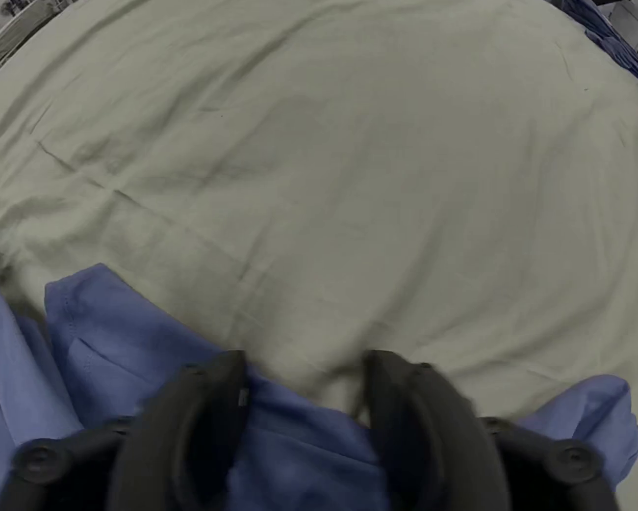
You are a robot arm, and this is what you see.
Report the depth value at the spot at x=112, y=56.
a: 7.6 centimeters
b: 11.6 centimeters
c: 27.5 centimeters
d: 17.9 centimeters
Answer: d
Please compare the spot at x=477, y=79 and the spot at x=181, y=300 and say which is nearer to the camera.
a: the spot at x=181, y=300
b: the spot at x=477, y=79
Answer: a
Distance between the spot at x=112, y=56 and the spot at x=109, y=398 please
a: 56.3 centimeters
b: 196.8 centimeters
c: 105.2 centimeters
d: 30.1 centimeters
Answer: d
